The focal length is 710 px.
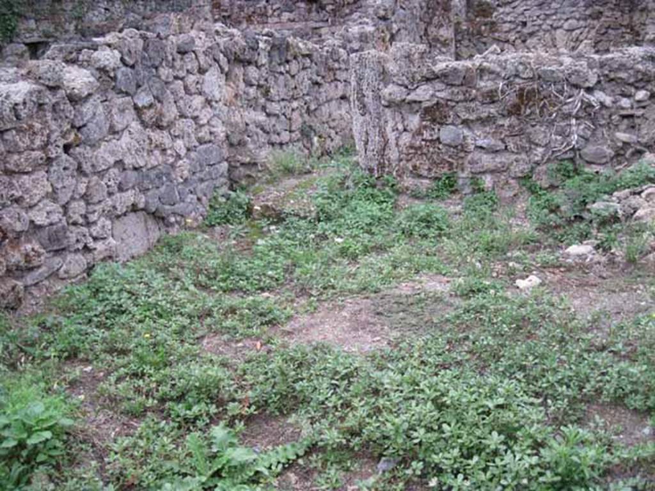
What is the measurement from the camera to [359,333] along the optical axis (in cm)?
422

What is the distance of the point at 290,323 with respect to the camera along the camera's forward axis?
14.5ft

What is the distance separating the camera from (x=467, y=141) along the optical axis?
259 inches

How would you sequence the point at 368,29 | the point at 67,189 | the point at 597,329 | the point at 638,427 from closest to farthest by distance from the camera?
1. the point at 638,427
2. the point at 597,329
3. the point at 67,189
4. the point at 368,29

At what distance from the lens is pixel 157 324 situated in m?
4.32

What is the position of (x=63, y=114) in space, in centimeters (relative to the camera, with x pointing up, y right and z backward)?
(88, -177, -476)

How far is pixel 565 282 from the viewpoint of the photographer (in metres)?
4.78

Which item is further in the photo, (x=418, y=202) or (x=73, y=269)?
(x=418, y=202)

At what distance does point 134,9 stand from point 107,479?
484 inches

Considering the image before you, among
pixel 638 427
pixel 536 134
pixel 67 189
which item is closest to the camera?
pixel 638 427

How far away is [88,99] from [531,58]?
388cm

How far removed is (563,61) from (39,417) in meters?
5.28

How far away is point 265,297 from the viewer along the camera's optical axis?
4781 millimetres

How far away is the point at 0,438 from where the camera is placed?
3.07m

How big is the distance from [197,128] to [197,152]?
217 millimetres

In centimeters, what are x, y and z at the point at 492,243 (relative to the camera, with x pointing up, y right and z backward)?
(2, 125, -538)

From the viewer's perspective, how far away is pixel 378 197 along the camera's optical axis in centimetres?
660

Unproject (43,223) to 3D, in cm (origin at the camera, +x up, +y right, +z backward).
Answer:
(14, -186, -465)

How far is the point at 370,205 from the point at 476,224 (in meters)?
1.02

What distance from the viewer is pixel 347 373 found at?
12.1 feet

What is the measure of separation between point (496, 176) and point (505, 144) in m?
0.29

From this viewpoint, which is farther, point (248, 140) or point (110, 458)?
point (248, 140)

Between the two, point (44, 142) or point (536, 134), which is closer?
point (44, 142)
